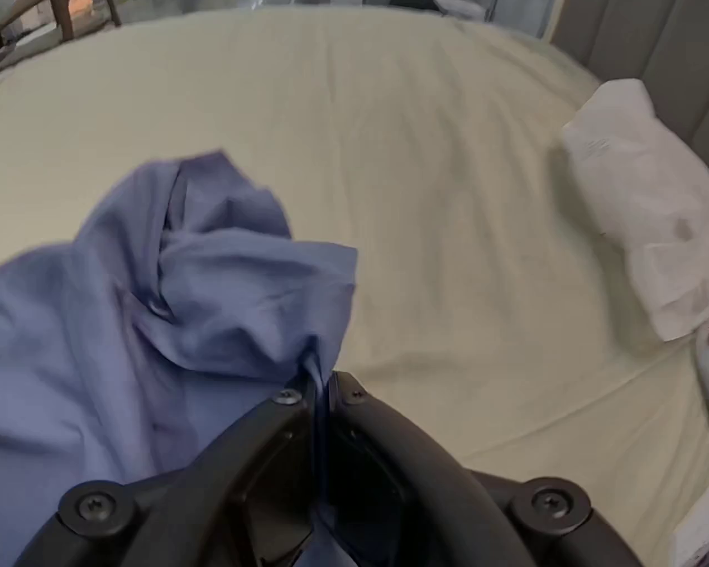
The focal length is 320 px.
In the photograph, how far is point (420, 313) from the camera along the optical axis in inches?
6.44

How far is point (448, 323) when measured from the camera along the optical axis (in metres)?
0.163

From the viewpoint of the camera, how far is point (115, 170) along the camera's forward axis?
186mm

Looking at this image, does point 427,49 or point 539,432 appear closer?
point 539,432

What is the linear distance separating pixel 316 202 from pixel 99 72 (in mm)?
422

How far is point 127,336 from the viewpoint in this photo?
12.1 cm

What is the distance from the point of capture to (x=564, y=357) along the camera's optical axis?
158 mm

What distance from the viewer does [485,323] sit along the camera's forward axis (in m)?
0.165

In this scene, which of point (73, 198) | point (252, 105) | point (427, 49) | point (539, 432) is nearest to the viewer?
point (539, 432)

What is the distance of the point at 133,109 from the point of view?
22.9 cm

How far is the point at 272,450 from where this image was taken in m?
0.070

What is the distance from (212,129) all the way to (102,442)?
23.2 centimetres

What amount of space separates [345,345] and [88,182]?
22.6 centimetres

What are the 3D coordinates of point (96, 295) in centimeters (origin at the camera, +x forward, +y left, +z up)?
(11.5, 11.8, -1.0)

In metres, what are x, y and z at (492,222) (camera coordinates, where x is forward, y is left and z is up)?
(0.201, -0.094, 0.039)

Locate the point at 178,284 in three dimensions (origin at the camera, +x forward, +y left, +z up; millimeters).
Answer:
(129, 79, -2)

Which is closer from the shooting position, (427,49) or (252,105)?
(252,105)

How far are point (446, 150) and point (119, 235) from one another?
23.7 cm

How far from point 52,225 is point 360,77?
0.320 meters

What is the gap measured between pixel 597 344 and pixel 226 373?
212 mm

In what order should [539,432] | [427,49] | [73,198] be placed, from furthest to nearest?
1. [427,49]
2. [73,198]
3. [539,432]

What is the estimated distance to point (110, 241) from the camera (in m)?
0.124

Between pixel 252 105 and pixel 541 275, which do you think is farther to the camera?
pixel 252 105
